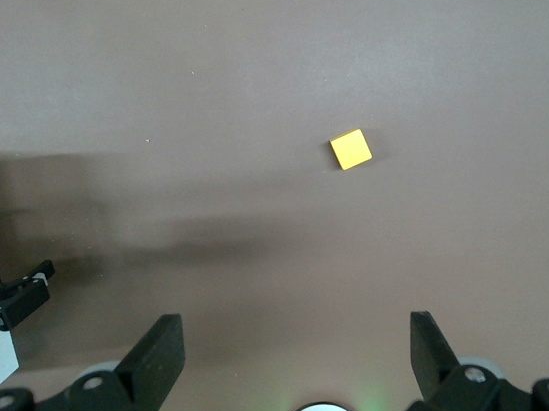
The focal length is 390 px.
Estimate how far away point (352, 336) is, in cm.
70.8
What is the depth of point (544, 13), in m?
0.621
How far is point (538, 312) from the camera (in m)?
0.705
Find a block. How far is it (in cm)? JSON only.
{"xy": [350, 146], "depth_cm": 61.5}
